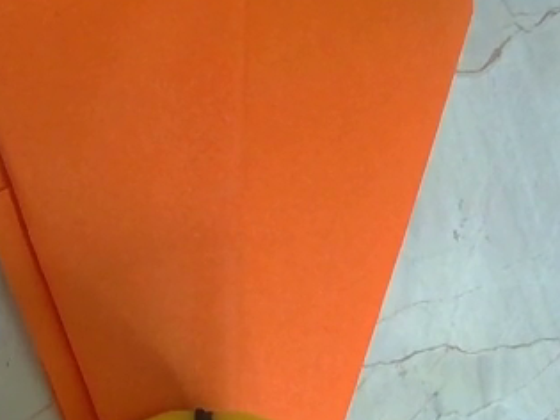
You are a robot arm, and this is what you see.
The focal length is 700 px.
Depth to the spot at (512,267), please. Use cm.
15.0 cm
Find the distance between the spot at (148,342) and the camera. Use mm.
86 mm
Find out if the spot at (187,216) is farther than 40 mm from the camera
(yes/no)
Yes
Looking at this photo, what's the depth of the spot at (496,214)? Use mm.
144 mm
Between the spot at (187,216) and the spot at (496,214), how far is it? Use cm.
7.8 cm
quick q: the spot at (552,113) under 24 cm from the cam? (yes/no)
Yes
